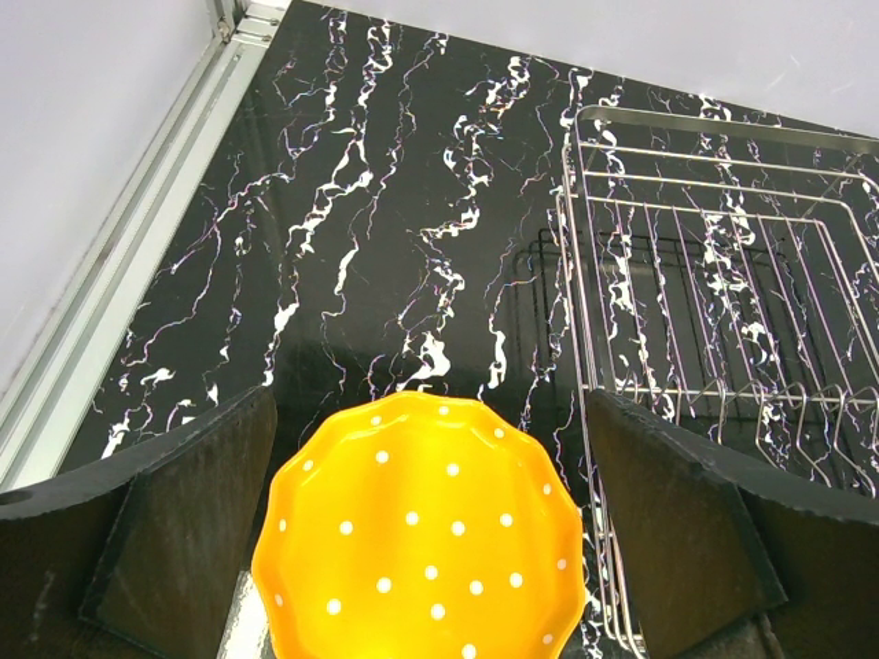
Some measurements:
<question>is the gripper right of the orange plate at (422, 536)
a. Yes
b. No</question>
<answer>a</answer>
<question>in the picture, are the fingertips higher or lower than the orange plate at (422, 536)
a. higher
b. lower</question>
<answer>a</answer>
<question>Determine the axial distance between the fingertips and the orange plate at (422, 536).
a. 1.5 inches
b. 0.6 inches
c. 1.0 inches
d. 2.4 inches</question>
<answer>a</answer>
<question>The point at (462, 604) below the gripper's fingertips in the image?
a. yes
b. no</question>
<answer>a</answer>
